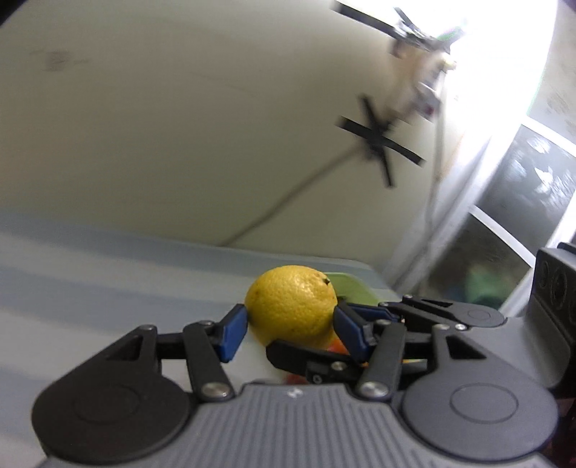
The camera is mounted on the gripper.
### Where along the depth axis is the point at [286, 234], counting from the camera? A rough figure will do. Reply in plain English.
Seen from the camera, the point at [286, 234] lies at a depth of 48 cm.

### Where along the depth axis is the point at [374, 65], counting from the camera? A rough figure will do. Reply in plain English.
Seen from the camera, the point at [374, 65] lies at a depth of 34 cm.

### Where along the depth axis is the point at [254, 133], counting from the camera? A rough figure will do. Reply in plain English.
Seen from the camera, the point at [254, 133] lies at a depth of 34 cm.

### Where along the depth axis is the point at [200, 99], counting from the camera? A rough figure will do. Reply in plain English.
Seen from the camera, the point at [200, 99] lies at a depth of 28 cm.

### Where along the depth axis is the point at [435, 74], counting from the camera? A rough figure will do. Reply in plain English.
Seen from the camera, the point at [435, 74] lies at a depth of 33 cm.

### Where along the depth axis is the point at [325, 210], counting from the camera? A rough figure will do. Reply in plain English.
Seen from the camera, the point at [325, 210] lies at a depth of 49 cm.

